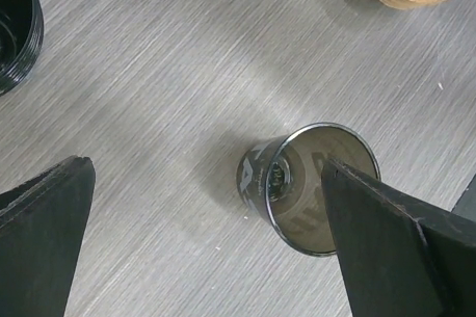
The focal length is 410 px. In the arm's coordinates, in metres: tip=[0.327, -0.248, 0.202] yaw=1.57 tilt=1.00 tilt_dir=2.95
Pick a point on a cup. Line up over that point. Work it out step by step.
Cup: at (279, 179)
Spot straight below the gripper: (142, 160)
Offset right in the picture ≈ 0.119 m
Offset up in the picture ≈ -0.017 m
Picture right, in the arm's axes = (cos(yaw), sin(yaw)) = (cos(1.57), sin(1.57)) = (0.001, 1.000)
Picture up, in the arm's axes = (-sin(yaw), cos(yaw)) = (-1.000, 0.001)
Move = offset right · picture right + offset up · picture up = 0.119 · (0.001, 1.000) + (-0.017) · (-1.000, 0.001) = (0.017, 0.119) m
Goal = tip + move = (0.327, -0.248) + (0.017, 0.119) = (0.344, -0.129) m
Length of the move = √(0.017² + 0.119²) = 0.120 m
Lined up before the move (within 0.02 m)? 0.120 ≥ 0.02, so no
